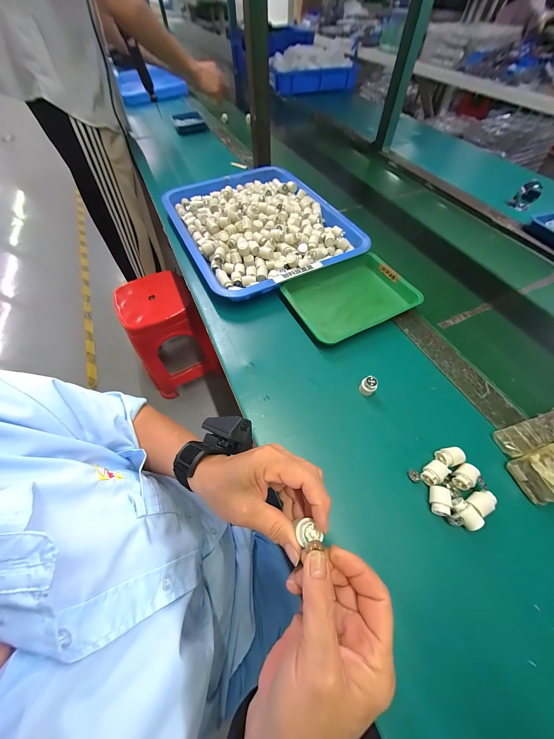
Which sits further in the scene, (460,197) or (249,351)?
(460,197)

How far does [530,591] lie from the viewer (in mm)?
240

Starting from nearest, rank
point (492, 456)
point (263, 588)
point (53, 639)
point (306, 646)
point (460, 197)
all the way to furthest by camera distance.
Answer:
point (53, 639), point (306, 646), point (492, 456), point (263, 588), point (460, 197)

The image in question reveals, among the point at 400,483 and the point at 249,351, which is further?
the point at 249,351

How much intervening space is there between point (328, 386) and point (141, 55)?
4.008 feet

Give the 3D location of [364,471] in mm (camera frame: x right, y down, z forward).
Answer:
(111, 130, 299)

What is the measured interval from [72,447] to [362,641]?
264 mm

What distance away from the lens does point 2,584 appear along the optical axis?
11.7 centimetres

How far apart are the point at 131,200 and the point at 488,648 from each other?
1.472 m

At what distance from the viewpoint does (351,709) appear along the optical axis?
136 mm

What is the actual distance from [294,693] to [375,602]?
0.229 ft

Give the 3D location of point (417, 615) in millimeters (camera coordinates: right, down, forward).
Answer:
(142, 248, 239)

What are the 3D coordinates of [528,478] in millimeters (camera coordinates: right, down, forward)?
(297, 129, 279)

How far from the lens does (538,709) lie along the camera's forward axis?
20.2 cm

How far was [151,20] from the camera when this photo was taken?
2.035ft

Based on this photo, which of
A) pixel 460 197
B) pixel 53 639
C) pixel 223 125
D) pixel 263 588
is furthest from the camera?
pixel 223 125

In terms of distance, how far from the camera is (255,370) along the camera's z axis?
0.372 m

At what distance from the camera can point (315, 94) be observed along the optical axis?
3.807 feet

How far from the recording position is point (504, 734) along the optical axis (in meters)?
0.198

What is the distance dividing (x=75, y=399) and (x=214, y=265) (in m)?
0.356

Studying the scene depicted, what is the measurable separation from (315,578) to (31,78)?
1374 mm

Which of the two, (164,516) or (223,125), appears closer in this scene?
(164,516)

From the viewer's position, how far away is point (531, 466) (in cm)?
27.5
